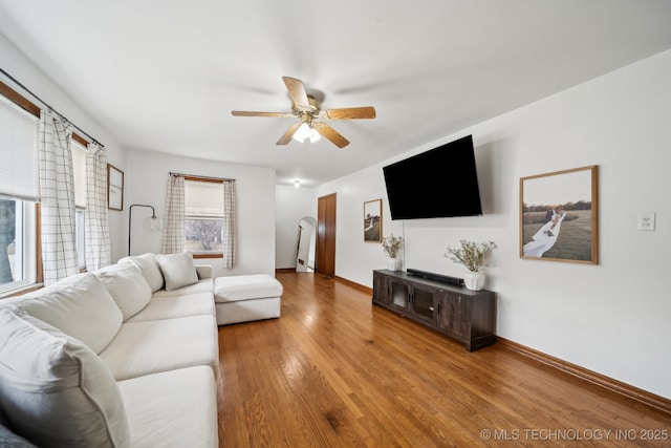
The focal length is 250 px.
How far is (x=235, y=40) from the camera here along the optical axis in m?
1.63

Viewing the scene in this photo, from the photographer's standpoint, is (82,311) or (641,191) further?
(641,191)

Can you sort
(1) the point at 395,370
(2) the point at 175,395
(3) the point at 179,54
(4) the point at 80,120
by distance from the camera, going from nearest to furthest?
(2) the point at 175,395 → (3) the point at 179,54 → (1) the point at 395,370 → (4) the point at 80,120

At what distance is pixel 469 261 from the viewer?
9.03 ft

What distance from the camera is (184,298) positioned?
8.32ft

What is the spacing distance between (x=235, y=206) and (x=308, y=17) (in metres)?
3.84

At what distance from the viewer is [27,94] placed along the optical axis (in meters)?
1.82

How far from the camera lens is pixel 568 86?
84.5 inches

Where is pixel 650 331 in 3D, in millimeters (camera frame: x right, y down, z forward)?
(2261, 767, 1760)

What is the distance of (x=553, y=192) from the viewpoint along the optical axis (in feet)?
7.41

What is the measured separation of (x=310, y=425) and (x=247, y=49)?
251 centimetres

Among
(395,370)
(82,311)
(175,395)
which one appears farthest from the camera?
(395,370)

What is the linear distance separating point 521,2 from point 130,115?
143 inches

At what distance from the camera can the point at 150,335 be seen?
1670 millimetres

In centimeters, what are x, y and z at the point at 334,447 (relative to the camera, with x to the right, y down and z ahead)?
(0, 124, 137)

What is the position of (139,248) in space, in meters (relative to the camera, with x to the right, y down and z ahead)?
(-3.26, 0.40, 4.09)

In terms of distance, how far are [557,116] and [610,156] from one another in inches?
22.0

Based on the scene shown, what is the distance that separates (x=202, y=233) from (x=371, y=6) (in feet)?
14.5

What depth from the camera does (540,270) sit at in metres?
2.34

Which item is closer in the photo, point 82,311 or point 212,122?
point 82,311

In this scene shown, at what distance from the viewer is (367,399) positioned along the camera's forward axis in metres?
1.75

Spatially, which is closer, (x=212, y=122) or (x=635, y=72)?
(x=635, y=72)

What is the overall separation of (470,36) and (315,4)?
1002 mm
